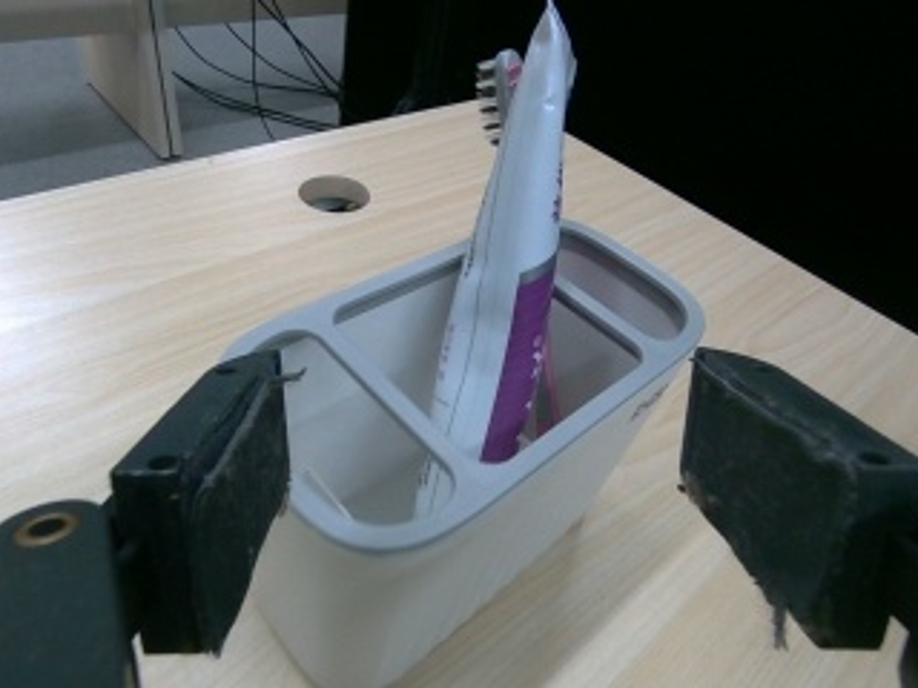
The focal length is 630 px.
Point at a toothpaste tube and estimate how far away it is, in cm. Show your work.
Pixel: (486, 376)
Edge pixels: (477, 224), (558, 241)
Apparent size = √((558 − 477)² + (241 − 224)²) = 83 px
Actual size ≈ 2.5 cm
Distance from the camera = focal length × actual size / apparent size = 630 × 2.5 / 83 = 19.0 cm
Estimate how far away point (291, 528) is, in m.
0.142
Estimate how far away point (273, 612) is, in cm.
20.0
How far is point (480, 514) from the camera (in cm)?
13.7
